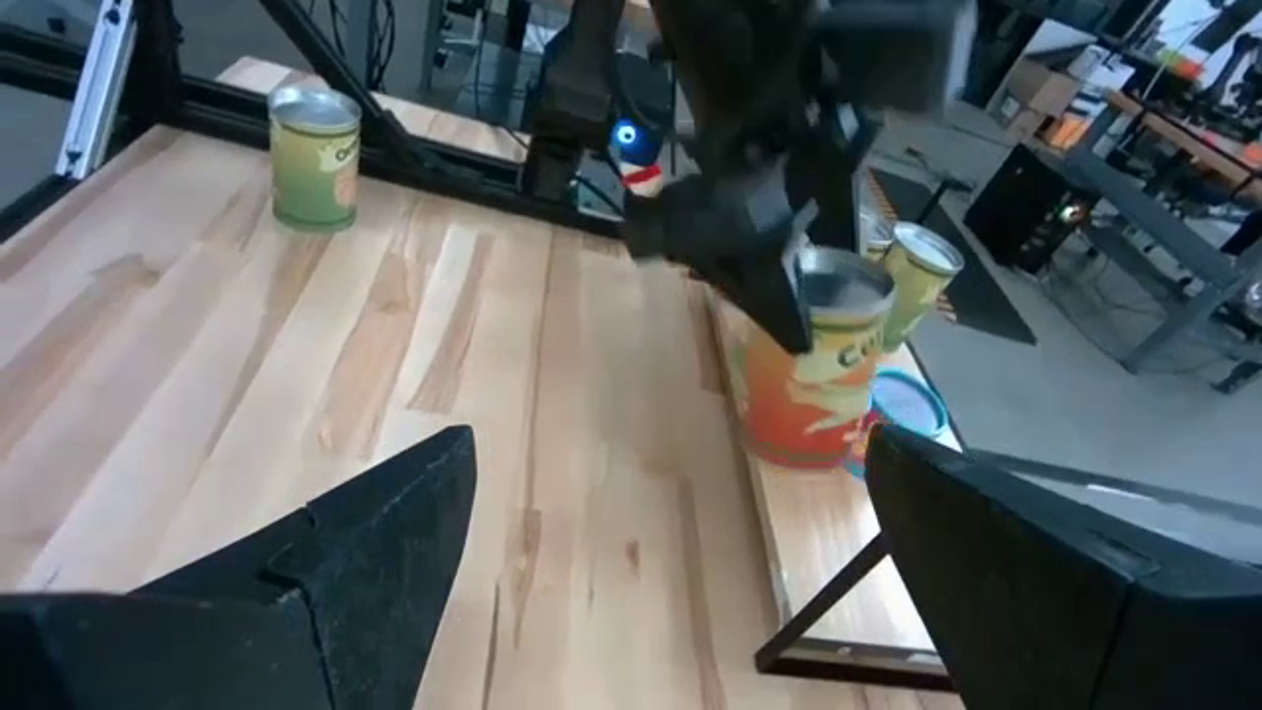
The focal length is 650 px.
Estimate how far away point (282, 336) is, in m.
0.45
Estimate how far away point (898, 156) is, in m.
3.86
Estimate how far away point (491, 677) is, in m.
0.33
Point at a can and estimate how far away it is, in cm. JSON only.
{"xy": [312, 115], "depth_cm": 49.7}
